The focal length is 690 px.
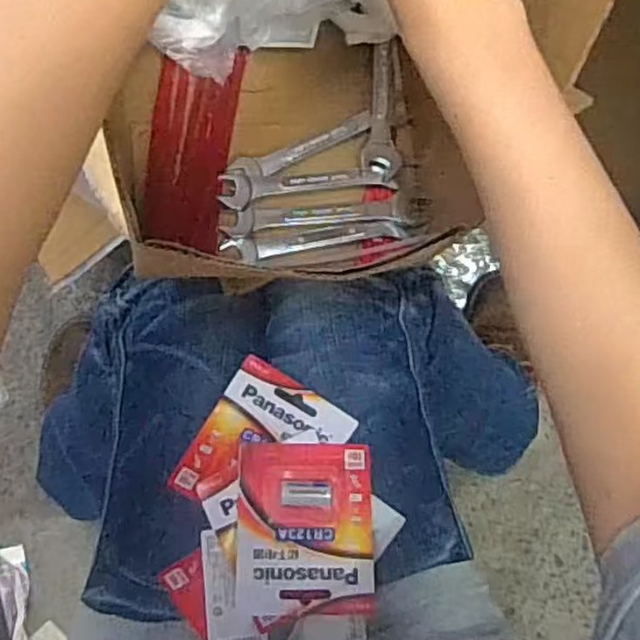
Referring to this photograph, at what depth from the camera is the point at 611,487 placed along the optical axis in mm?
296

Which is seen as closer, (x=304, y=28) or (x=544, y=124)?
(x=544, y=124)

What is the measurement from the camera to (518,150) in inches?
11.97

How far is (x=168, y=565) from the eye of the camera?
493 mm

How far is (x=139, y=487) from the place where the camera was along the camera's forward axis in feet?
1.65

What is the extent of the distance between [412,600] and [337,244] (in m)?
0.26

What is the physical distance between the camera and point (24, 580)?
88.8cm

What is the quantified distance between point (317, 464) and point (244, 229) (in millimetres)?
171

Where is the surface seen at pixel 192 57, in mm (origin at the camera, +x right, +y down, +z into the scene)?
(-82, -170, 444)

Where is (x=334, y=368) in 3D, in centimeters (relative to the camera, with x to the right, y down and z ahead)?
(1.0, 3.5, 49.8)

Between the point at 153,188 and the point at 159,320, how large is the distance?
108mm

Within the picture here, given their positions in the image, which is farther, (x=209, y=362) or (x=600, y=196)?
(x=209, y=362)

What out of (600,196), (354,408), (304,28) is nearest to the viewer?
(600,196)

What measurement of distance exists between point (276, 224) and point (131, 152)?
0.10 metres

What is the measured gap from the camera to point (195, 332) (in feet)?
1.64

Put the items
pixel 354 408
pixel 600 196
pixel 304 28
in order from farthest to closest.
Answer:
pixel 354 408 → pixel 304 28 → pixel 600 196

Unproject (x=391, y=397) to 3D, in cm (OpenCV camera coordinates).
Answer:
(5.2, 5.7, 50.6)

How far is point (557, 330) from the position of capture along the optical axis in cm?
30.5

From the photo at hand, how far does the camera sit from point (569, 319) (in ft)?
0.99

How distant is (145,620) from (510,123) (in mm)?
412

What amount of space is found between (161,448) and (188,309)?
0.10m

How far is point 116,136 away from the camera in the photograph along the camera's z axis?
44.0 centimetres

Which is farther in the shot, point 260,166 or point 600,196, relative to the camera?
point 260,166
